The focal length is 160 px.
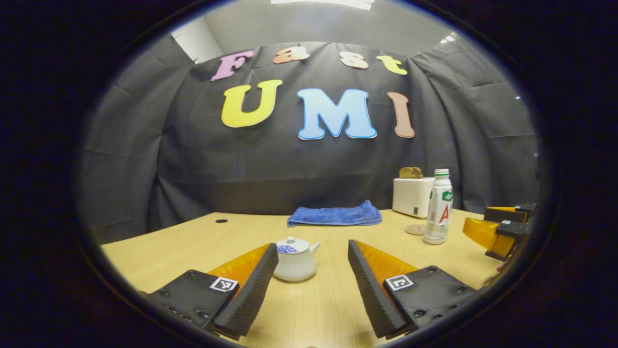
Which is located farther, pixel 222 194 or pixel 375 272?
pixel 222 194

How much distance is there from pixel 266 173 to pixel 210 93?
0.730 metres

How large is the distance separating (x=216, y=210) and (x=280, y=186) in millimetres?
417

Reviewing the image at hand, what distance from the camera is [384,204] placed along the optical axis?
2.221 feet

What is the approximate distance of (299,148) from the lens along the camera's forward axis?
681 millimetres

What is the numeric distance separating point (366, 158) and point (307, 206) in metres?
0.371

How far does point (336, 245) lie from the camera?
0.370 metres

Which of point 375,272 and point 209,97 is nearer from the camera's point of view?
point 375,272

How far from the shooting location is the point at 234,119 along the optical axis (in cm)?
68.4

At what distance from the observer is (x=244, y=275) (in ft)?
0.262

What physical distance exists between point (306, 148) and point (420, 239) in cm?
59.4

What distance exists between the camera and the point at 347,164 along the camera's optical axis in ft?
2.209

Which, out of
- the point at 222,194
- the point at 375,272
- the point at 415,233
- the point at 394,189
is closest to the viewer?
the point at 375,272

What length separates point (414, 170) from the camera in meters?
0.522

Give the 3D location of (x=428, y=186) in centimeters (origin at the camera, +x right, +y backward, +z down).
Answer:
(42.7, -43.1, 3.6)

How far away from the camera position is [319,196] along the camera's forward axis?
0.688 meters

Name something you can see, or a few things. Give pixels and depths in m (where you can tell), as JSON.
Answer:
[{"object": "round coaster", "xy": [414, 229], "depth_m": 0.376}, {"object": "table", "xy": [319, 309]}, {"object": "folded blue towel", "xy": [334, 215], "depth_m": 0.567}, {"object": "small white teapot", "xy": [295, 259], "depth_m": 0.218}, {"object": "bottle", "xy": [439, 208], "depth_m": 0.255}]

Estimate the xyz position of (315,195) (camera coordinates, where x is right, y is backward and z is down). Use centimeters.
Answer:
(2.7, -68.8, 9.2)
